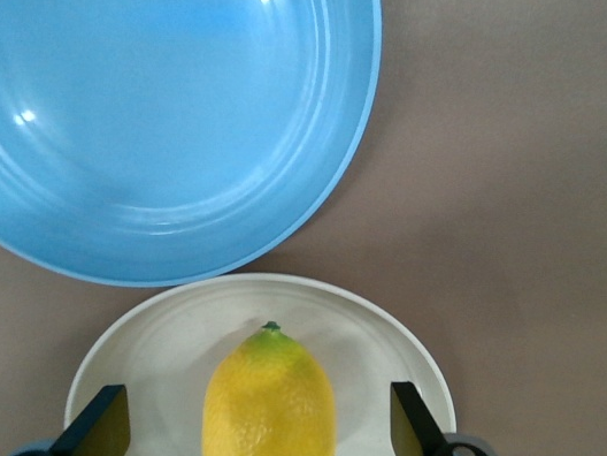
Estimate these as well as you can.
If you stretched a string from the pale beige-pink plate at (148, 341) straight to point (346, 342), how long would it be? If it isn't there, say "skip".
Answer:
96 mm
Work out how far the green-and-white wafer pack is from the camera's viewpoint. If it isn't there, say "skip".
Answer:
skip
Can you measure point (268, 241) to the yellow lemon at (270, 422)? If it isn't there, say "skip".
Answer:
72 mm
